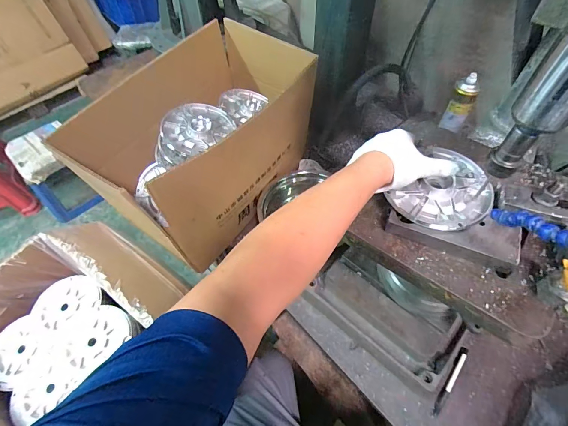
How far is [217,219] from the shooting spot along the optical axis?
681mm

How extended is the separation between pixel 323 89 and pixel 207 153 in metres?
0.427

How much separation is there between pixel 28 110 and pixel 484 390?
2457mm

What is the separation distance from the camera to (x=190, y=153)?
58.3 centimetres

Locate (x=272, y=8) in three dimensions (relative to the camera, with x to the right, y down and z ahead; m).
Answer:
(-0.052, -0.916, 1.444)

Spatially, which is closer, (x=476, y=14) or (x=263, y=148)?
(x=263, y=148)

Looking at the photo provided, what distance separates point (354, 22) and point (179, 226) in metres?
0.585

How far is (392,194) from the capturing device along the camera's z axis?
42.4 cm

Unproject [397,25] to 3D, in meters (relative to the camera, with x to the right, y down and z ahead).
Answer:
(0.395, -0.655, 1.126)

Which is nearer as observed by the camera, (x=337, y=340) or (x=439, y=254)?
(x=439, y=254)

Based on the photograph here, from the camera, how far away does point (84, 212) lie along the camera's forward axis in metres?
1.638

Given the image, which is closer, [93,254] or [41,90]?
[93,254]

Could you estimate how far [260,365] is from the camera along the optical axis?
657mm

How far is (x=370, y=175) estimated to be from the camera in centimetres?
37.1

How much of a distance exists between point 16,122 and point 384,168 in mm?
2270

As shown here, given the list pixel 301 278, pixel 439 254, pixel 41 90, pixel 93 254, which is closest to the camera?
pixel 301 278

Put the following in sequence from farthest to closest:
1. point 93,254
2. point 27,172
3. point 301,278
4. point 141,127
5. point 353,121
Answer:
point 27,172 > point 353,121 > point 141,127 > point 93,254 > point 301,278

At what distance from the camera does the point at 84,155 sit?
64.8 centimetres

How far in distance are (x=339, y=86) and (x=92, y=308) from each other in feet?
2.467

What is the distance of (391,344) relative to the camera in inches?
23.88

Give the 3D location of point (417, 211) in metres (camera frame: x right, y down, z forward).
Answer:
(0.171, -0.002, 0.412)

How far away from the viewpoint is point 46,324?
2.104 ft

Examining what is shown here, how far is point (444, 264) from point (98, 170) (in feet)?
2.243
